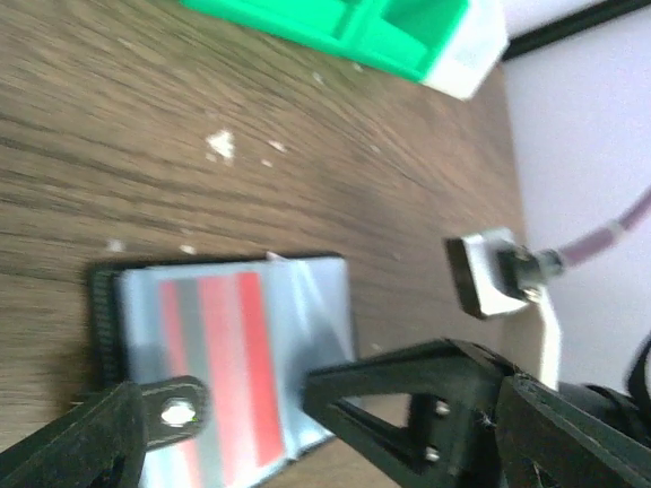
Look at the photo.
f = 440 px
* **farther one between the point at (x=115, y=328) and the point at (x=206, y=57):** The point at (x=206, y=57).
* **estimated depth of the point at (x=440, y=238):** 424 millimetres.
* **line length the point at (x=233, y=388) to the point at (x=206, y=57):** 159 millimetres.
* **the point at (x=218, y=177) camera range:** 213 millimetres.
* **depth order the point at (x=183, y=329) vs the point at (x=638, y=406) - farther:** The point at (x=638, y=406).
